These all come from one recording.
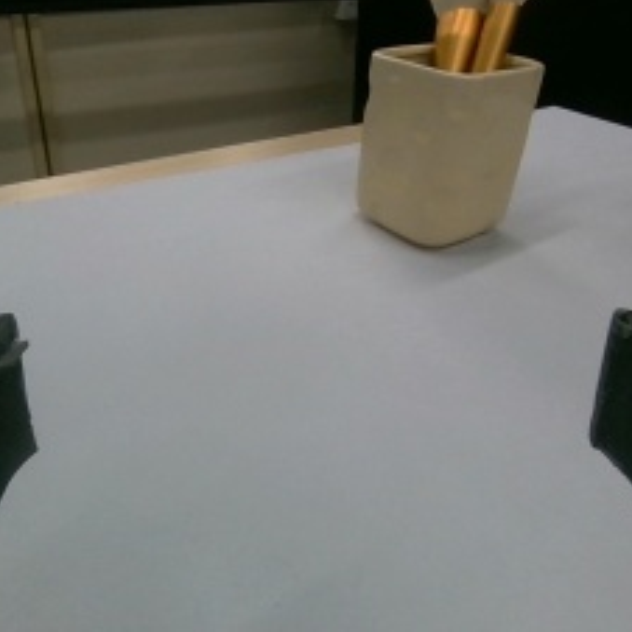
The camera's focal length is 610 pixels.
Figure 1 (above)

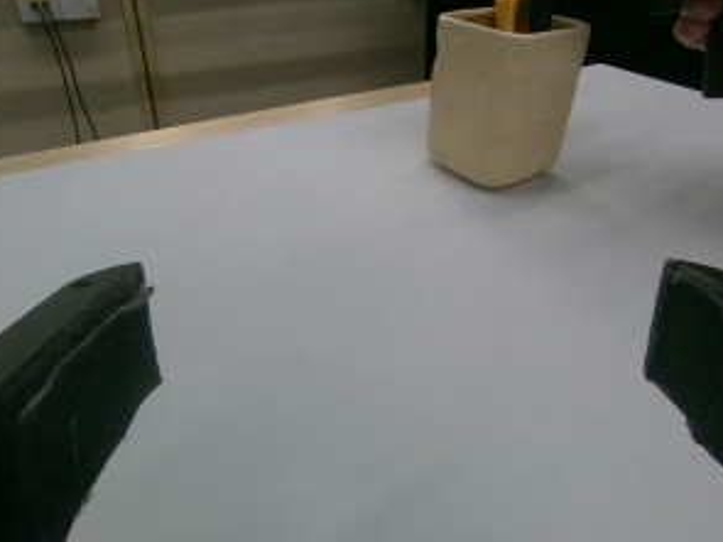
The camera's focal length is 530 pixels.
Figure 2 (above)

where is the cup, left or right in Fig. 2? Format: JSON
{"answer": "right"}
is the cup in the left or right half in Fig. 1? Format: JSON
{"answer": "right"}
